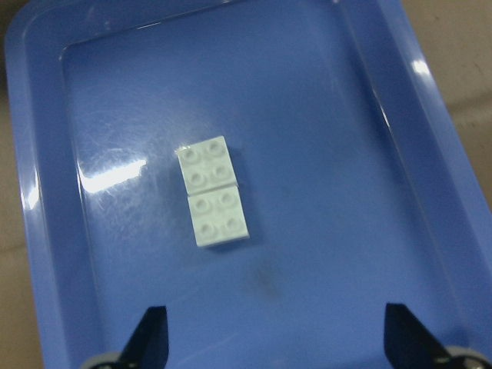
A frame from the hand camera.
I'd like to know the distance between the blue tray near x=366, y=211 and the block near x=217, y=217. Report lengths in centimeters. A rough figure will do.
It's about 10 cm.
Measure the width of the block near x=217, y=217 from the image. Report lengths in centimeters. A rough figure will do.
Probably around 3 cm.
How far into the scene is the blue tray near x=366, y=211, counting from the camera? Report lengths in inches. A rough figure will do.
Around 9 in.
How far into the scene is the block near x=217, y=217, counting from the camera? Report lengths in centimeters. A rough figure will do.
The block near x=217, y=217 sits about 22 cm away.
